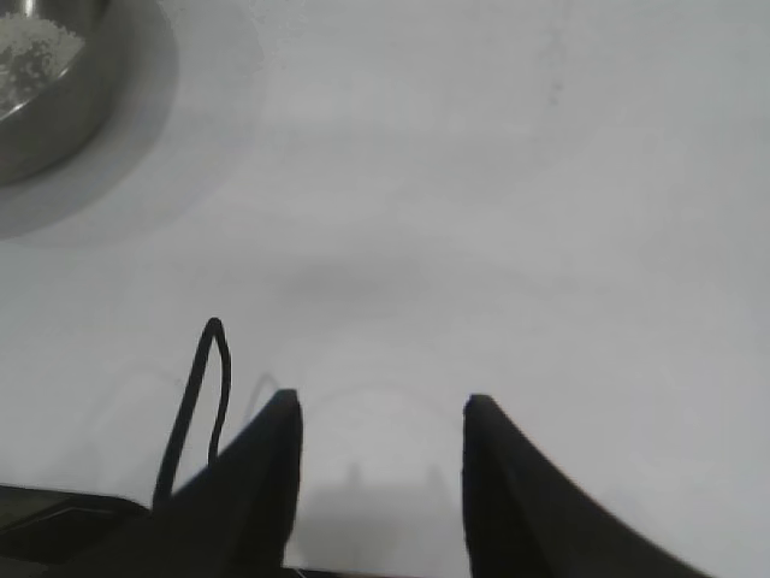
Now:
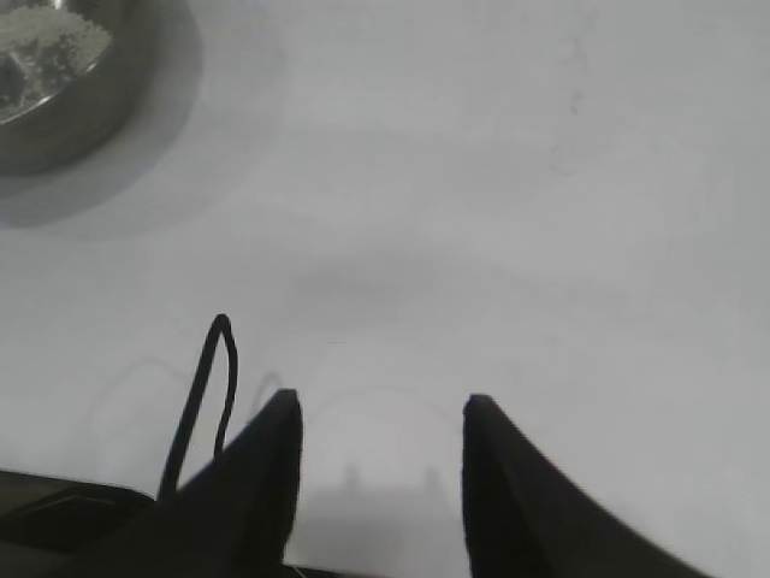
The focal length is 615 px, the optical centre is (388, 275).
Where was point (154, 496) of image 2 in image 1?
[148, 504]
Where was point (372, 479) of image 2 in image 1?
[371, 476]
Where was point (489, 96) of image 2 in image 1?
[470, 86]
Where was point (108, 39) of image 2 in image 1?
[82, 44]
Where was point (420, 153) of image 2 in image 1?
[404, 146]
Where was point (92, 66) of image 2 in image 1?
[64, 71]
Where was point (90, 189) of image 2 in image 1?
[71, 197]
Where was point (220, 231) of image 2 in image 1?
[205, 234]
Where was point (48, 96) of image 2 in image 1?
[21, 104]
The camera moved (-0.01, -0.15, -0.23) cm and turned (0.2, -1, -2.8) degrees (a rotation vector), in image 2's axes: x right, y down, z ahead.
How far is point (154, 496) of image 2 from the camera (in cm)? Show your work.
In image 1: (148, 504)
Lens distortion: small
Corrected for the turn = (148, 504) rotated by (-0.2, 1, 2.8) degrees = (149, 493)
Shift in x = 149 - 154 = -5 px, too small to triangulate
Depth by eye ≈ 25.1 cm
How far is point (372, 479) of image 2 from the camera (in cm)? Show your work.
In image 1: (371, 476)
Lens distortion: small
Corrected for the turn = (371, 476) rotated by (-0.2, 1, 2.8) degrees = (372, 477)
Shift in y = 477 - 479 = -2 px, too small to triangulate
Depth by eye ≈ 25.5 cm
